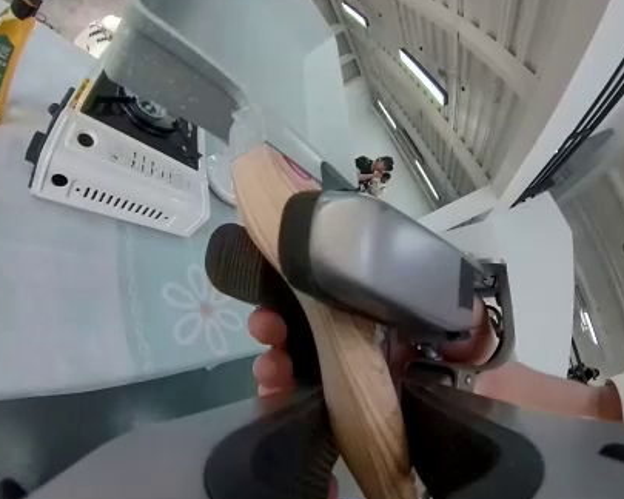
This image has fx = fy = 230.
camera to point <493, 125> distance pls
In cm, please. About 203.3 cm
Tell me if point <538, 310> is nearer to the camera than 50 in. No
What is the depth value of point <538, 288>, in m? About 2.423 m
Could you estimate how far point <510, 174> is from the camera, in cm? About 175.4 cm
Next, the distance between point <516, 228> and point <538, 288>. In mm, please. About 1031 mm
